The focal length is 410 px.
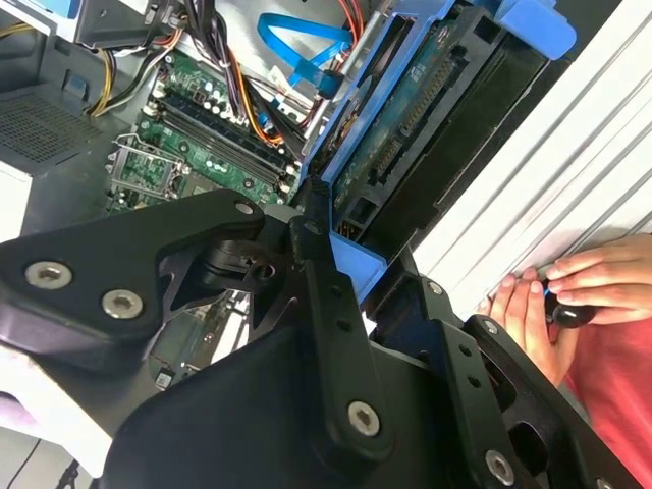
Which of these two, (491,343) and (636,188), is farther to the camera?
(636,188)

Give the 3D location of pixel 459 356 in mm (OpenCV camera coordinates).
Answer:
(31, 26, 92)

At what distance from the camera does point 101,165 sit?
1.311ft

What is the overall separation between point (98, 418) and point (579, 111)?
1.525ft

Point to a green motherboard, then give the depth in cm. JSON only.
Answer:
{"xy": [194, 131], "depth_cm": 40.5}

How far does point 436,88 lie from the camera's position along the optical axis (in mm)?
104

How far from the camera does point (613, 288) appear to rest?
0.41 metres

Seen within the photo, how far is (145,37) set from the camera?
0.31 m

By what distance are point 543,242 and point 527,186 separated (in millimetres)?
77

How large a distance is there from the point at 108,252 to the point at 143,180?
402mm

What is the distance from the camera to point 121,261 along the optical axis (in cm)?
7.6

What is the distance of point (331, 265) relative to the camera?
0.10m

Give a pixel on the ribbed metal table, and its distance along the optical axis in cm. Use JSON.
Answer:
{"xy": [530, 174], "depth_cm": 42.8}

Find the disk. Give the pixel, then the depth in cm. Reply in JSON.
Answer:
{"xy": [422, 117], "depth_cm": 10.8}

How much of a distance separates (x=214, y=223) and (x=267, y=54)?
0.34 metres

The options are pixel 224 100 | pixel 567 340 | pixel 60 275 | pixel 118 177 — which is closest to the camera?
pixel 60 275

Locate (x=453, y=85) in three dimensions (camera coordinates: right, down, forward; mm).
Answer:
(33, -39, 101)

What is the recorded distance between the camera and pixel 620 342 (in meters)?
0.58

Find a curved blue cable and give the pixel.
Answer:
[294,41]

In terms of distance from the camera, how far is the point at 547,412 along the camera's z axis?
0.317 ft

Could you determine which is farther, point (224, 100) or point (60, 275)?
point (224, 100)
